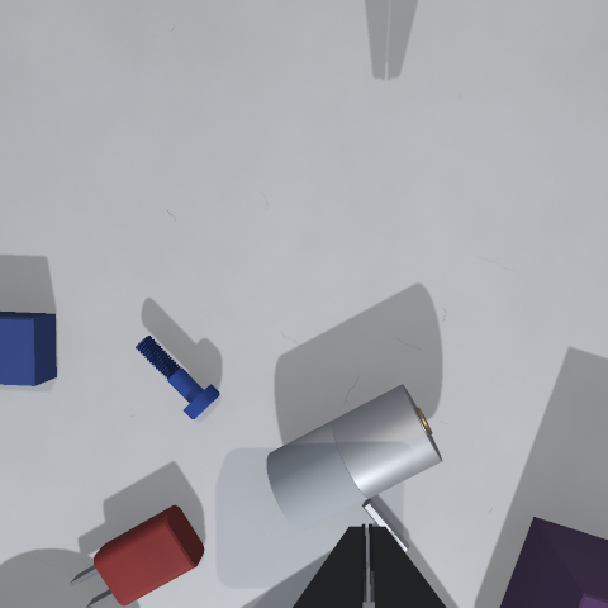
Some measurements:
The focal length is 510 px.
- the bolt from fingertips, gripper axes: Left by 8 cm, up by 2 cm and forward by 8 cm.
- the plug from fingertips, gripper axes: Left by 9 cm, down by 5 cm and forward by 7 cm.
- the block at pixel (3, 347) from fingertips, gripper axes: Left by 14 cm, up by 3 cm and forward by 7 cm.
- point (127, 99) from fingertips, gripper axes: Left by 10 cm, up by 13 cm and forward by 9 cm.
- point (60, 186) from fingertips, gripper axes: Left by 13 cm, up by 10 cm and forward by 9 cm.
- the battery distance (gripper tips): 6 cm.
